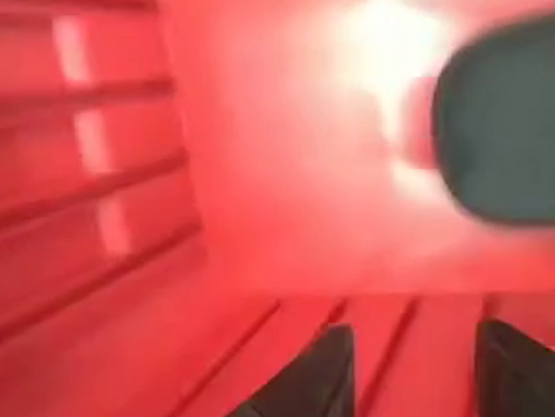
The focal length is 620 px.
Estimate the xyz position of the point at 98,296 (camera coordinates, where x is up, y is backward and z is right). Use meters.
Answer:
(-0.030, -0.217, -0.059)

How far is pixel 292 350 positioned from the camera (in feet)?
0.775

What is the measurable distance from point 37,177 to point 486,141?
0.147 m

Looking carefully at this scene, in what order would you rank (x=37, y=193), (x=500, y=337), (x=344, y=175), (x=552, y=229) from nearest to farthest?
1. (x=500, y=337)
2. (x=37, y=193)
3. (x=552, y=229)
4. (x=344, y=175)

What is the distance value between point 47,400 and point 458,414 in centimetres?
12.1

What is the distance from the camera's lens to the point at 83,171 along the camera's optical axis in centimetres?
21.6

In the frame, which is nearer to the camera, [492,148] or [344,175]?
[492,148]

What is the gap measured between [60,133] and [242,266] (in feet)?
0.343

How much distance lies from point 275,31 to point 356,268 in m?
0.103

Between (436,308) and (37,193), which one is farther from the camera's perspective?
(436,308)

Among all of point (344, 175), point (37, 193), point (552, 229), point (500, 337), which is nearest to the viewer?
point (500, 337)

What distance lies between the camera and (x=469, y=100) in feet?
0.714

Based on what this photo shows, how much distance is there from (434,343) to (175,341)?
9.8 centimetres

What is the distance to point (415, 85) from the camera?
0.242 m

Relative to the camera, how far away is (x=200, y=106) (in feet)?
0.894

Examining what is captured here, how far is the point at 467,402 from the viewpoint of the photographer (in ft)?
0.589

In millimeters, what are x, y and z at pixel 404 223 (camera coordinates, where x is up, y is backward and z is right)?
(-6, -256, 53)

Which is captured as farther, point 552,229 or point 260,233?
point 260,233

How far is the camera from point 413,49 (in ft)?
0.785

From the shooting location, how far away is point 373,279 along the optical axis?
0.871 feet

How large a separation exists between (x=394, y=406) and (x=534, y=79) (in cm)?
11.8

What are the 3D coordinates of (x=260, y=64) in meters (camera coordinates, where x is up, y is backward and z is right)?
(0.059, -0.261, -0.006)

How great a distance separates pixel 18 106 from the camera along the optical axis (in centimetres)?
19.3
